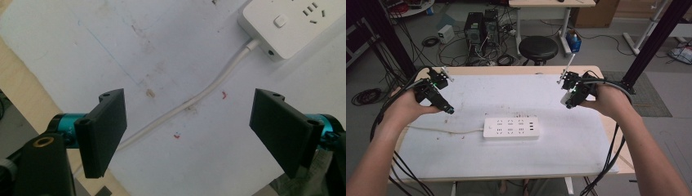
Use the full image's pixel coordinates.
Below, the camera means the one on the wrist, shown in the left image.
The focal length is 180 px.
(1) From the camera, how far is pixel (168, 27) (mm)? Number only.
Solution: 271
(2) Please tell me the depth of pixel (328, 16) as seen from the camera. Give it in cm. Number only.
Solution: 21.4
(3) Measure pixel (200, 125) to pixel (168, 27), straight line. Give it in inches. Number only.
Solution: 6.3
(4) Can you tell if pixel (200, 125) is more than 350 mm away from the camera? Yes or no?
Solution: No.
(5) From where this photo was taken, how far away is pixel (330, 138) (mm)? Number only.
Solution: 69
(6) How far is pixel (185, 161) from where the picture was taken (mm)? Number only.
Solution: 284
